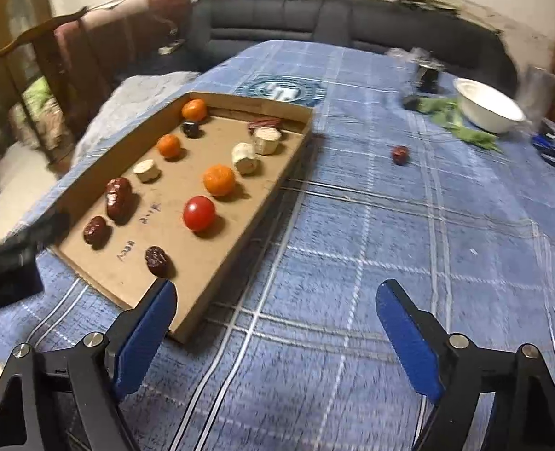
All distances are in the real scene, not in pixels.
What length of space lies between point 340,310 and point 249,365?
78 millimetres

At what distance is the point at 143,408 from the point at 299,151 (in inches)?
11.01

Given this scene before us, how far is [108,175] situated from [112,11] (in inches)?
53.73

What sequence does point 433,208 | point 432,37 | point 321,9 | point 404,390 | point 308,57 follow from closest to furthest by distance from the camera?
point 404,390, point 433,208, point 308,57, point 432,37, point 321,9

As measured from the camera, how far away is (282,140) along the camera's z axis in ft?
1.12

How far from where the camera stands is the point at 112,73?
112.7 cm

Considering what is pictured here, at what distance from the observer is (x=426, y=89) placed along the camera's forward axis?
1.483ft

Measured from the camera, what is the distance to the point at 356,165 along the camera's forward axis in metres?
0.31

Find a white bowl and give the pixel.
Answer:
(488, 106)

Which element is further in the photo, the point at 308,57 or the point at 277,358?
the point at 308,57

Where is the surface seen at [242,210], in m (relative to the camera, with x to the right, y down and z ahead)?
(-0.033, -0.014, 0.266)

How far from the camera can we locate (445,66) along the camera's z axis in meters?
0.97

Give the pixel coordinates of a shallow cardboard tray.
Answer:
[249,205]

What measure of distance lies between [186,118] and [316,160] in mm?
196

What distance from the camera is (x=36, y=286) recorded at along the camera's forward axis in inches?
3.87

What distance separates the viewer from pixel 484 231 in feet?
0.81

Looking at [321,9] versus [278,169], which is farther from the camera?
[321,9]

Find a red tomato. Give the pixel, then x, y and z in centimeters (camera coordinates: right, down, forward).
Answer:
(199, 212), at (-6.6, -1.0, 23.3)

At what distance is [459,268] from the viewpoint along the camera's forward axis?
0.22 metres

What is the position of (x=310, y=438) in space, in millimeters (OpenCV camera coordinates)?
(22, 137, 143)
